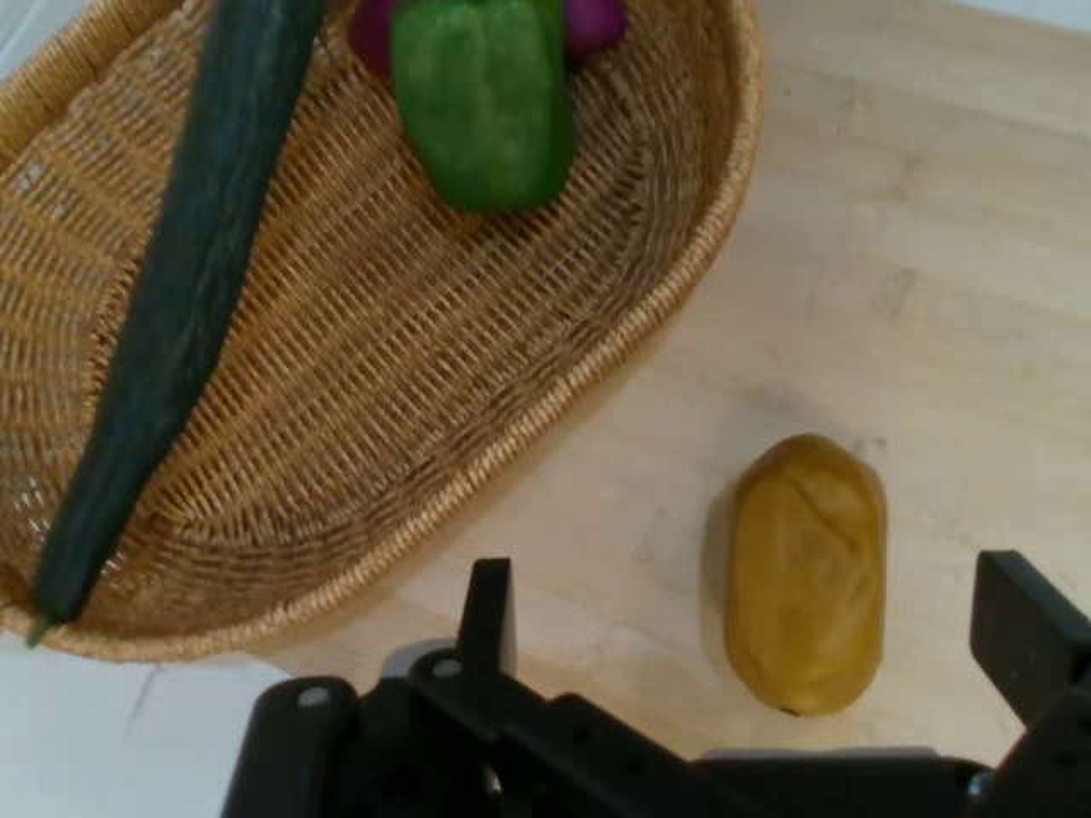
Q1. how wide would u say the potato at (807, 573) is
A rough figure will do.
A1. ~5 centimetres

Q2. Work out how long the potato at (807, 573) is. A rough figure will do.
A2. ~9 centimetres

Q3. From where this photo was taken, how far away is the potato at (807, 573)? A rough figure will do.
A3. ~32 centimetres

